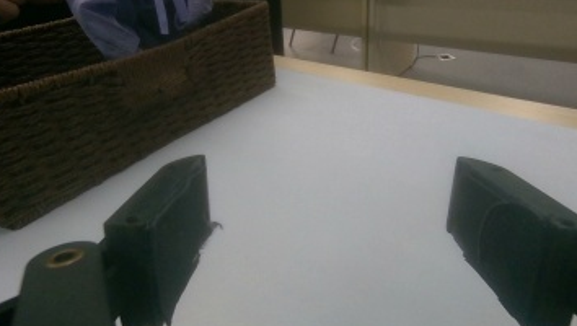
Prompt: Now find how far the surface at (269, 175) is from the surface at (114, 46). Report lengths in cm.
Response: 21.8 cm

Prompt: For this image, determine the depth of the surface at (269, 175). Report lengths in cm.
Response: 36.3 cm

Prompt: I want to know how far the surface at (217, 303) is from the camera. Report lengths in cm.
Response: 24.8 cm

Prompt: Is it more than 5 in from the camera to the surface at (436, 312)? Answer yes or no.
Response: yes

